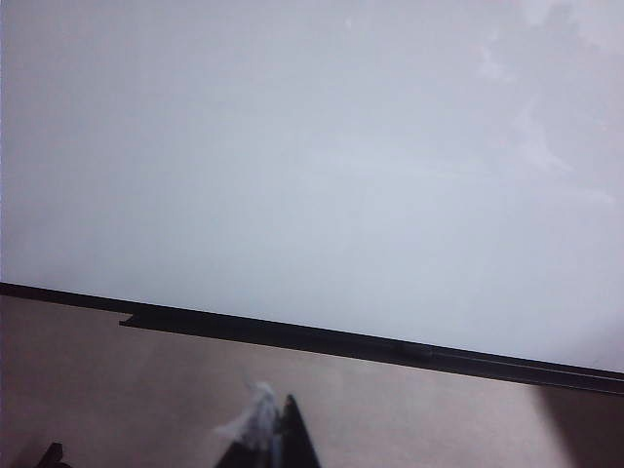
From where this photo was taken, how far away is pixel (498,385)?
Options: 1519 mm | 937 mm | 2463 mm
Answer: 1519 mm
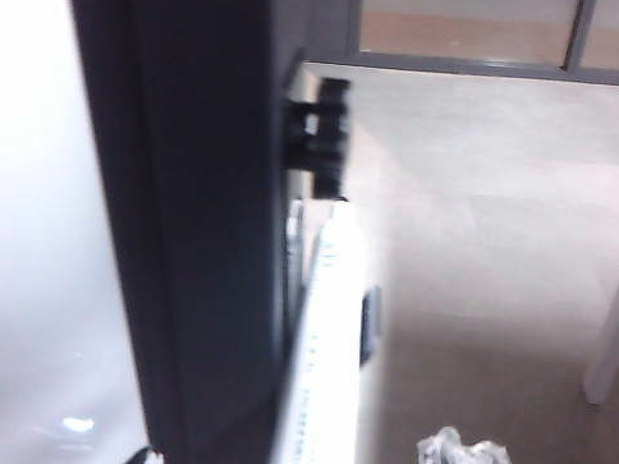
From where this photo was taken, how far away is pixel (531,7)?
Options: 5244 mm | 2652 mm
Answer: 2652 mm
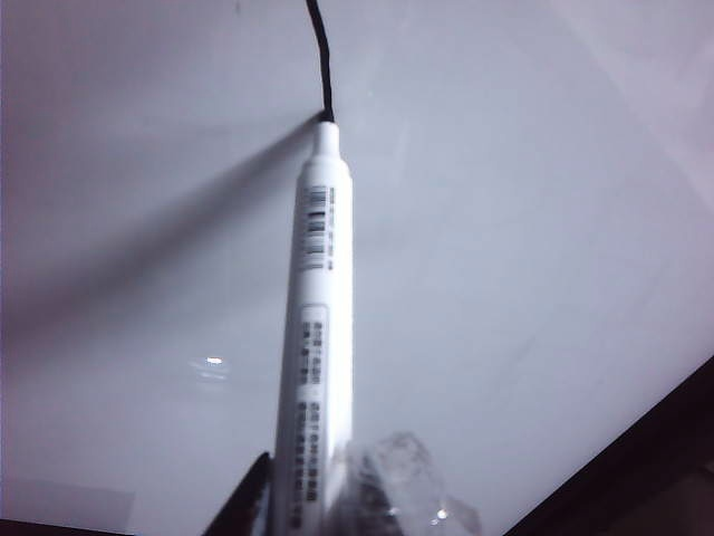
From where this photo was taken, how far away is pixel (575,256)?
Options: 940 mm | 180 mm | 542 mm | 313 mm
Answer: 180 mm
